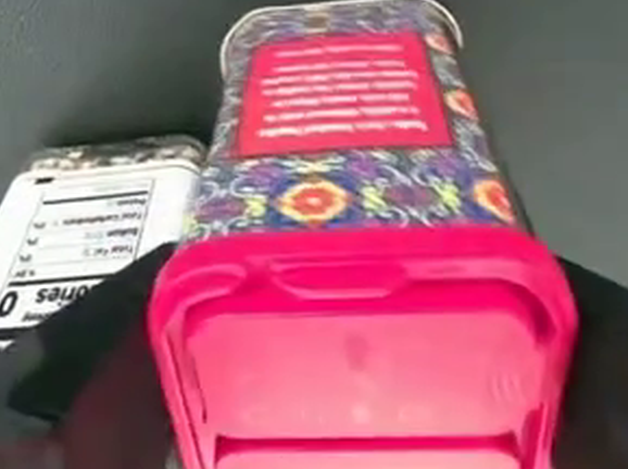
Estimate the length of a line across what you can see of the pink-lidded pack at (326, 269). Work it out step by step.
True size ≈ 4.1 cm
Edge pixels: (166, 269), (557, 269)
Size in the image = 557 - 166 = 391 px
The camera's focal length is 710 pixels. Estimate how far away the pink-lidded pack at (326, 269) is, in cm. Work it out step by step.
Distance = focal length · true size / size in the image = 710 · 4.1 / 391 = 7.4 cm
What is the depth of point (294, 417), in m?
0.080
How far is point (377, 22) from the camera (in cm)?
12.4
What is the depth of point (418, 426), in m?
0.080
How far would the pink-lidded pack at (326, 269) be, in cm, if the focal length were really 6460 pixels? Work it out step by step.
Distance = focal length · true size / size in the image = 6460 · 4.1 / 391 = 67.7 cm
